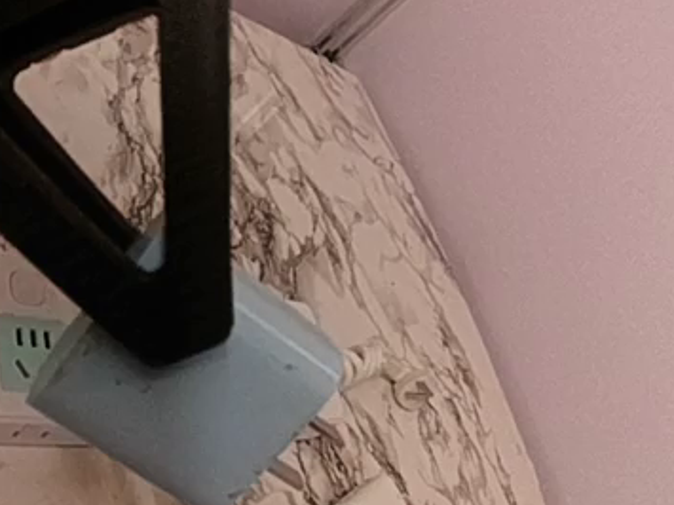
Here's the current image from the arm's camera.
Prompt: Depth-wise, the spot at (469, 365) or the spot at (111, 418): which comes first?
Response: The spot at (111, 418) is in front.

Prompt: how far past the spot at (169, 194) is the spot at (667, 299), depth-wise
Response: About 47.2 cm.

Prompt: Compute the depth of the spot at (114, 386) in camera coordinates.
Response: Roughly 10.1 cm from the viewpoint.

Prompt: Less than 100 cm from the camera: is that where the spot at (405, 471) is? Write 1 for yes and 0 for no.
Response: 1

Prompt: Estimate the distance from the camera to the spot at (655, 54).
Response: 59.5 cm.

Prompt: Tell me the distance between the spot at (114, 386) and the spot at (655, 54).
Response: It comes to 65.2 cm.

